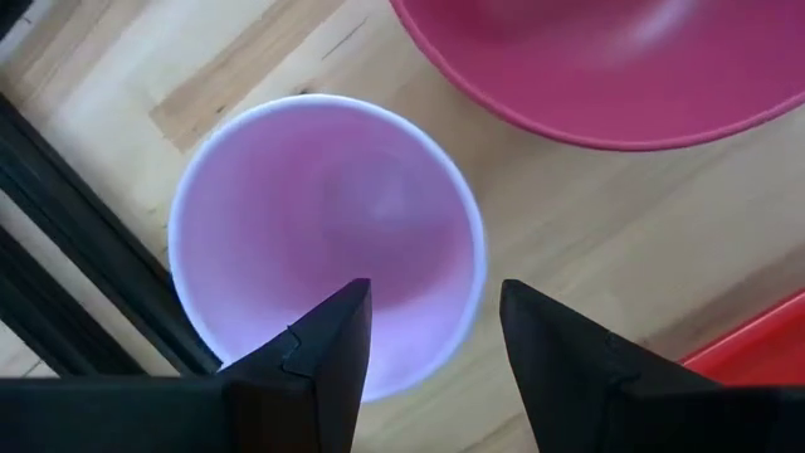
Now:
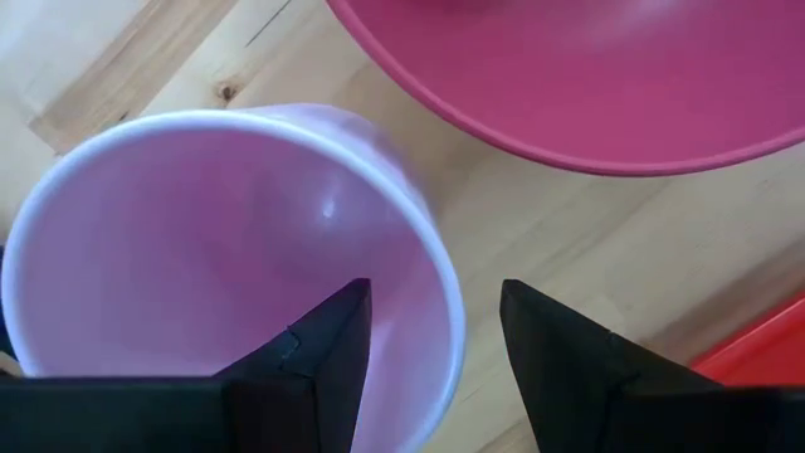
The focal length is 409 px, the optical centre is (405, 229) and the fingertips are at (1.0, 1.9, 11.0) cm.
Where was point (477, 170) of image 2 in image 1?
[508, 166]
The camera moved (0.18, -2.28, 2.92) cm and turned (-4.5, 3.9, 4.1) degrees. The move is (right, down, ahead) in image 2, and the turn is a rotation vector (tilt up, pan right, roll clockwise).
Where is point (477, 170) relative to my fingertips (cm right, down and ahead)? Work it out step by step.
Match in image 1: (508, 166)
Lens distortion: small
Corrected for the turn = (508, 166) rotated by (4.5, -3.9, -4.1) degrees = (474, 128)
Shift in y = 128 − 170 = -42 px
Pixels from centre = 128 − 229 = -101 px
Depth = (focal length × move down − pixels from centre × move ahead) / shift = (409 × (-2.28) − (-101) × 2.92) / (-42) = (-932.52 − (-294.92)) / (-42) = -637.6 / (-42) = 15.2 cm
Right of the camera = (x − centre x) × depth / focal length = (477 − 405) × 15.2 / 409 = 2.7 cm
Down from the camera = (y − centre y) × depth / focal length = (170 − 229) × 15.2 / 409 = -2.2 cm
From the fingertips = (right, down, depth) − fingertips = (2.7, -2.2, 15.2) − (1.0, 1.9, 11.0) = (1.7, -4.1, 4.2) cm
If I closed now, would that point be between the fingertips? no
